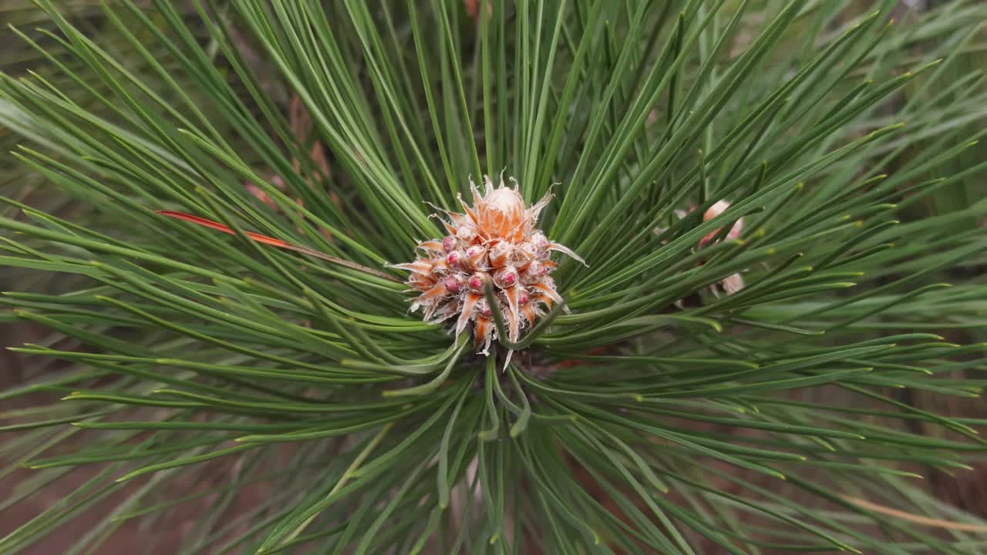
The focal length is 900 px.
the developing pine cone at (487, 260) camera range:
16.0 centimetres
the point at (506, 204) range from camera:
15.9 centimetres
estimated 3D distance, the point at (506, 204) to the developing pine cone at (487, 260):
1.1 centimetres
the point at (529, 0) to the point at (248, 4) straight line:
5.1 centimetres
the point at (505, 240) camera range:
16.1 centimetres
